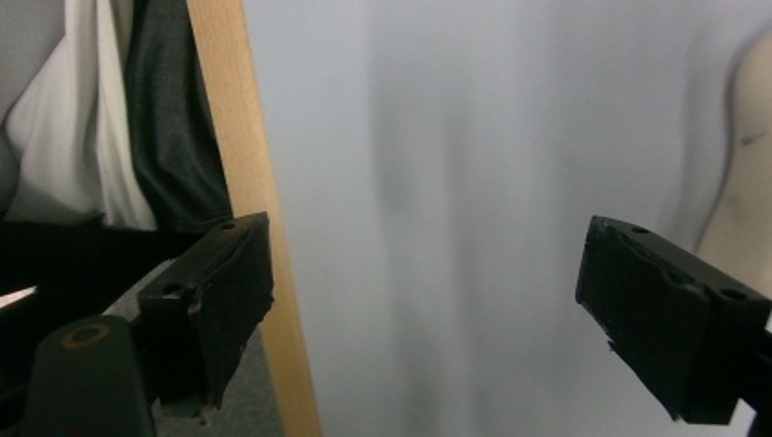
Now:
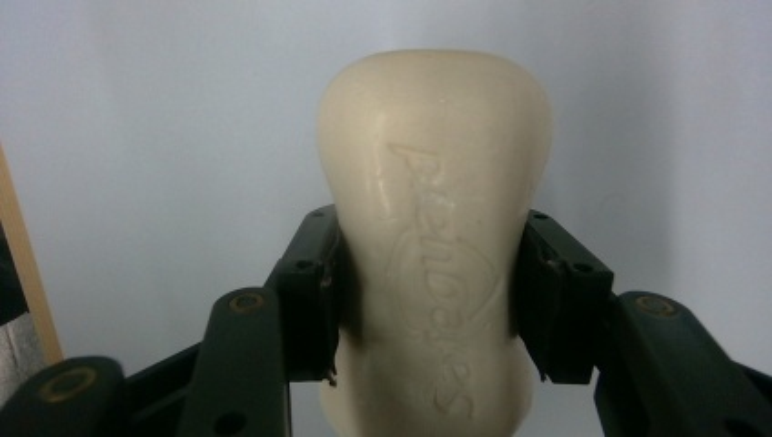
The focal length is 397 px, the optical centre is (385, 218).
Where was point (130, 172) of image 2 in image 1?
[396, 112]
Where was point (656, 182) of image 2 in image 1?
out of view
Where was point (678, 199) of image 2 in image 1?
out of view
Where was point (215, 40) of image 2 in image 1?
out of view
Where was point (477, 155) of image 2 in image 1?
out of view
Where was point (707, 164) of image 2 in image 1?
out of view
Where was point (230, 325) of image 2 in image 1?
on the gripper
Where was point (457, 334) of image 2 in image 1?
out of view
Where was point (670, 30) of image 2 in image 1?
out of view
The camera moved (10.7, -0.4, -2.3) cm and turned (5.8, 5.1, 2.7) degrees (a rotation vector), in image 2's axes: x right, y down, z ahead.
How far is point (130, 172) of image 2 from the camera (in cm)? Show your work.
In image 1: (396, 112)
Lens distortion: small
Without the rotation = (396, 112) rotated by (-5.8, -5.1, -2.7) degrees = (357, 154)
Shift in x = 357 - 130 = 227 px
Pixels from centre = 357 - 385 = -28 px
Depth = (focal length · move right - pixels from centre · move ahead) / shift = (397 · 10.7 - (-28) · (-2.3)) / 227 = (4247.9 - 64.4) / 227 = 4183.5 / 227 = 18.4 cm
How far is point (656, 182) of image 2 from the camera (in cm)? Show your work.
In image 1: out of view, so can't triangulate
Depth ≈ 17.6 cm
